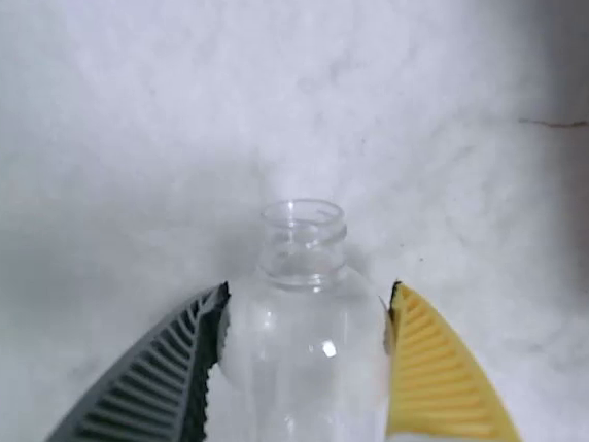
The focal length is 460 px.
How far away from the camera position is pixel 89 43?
4.56 inches

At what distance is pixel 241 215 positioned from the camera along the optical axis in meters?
0.127

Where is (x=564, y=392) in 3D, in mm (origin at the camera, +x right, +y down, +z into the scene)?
(82, 52, 142)

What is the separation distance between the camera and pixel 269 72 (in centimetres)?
11.7

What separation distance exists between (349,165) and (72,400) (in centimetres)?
11.3

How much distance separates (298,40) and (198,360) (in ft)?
0.259

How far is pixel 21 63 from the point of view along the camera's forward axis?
0.117 metres

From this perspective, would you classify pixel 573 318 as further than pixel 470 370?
Yes

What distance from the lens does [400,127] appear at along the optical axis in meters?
0.121

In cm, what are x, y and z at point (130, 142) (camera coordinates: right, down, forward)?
(-4.3, -2.1, 12.2)

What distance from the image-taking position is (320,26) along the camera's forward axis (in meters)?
0.114

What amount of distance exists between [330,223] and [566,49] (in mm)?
71

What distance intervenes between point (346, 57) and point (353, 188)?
3.3cm

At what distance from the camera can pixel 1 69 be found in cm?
11.7

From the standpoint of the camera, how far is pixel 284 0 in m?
0.113

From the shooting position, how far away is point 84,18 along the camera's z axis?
0.375 feet

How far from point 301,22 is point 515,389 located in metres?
0.122

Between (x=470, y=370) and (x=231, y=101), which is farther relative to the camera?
(x=231, y=101)

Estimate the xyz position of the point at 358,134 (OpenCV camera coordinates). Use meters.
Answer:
(0.017, -0.022, 0.121)

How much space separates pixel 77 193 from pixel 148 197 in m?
0.020
